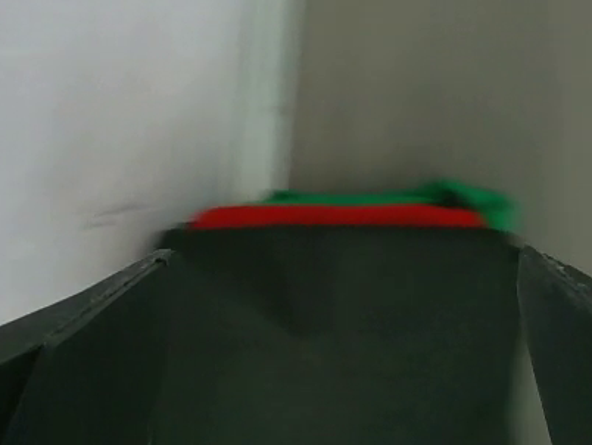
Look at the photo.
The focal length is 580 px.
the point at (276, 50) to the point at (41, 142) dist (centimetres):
19.6
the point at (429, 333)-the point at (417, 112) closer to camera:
point at (429, 333)
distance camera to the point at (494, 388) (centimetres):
33.8
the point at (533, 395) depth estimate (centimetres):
39.9
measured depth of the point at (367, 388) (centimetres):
35.2
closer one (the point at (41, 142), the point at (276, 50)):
point at (41, 142)
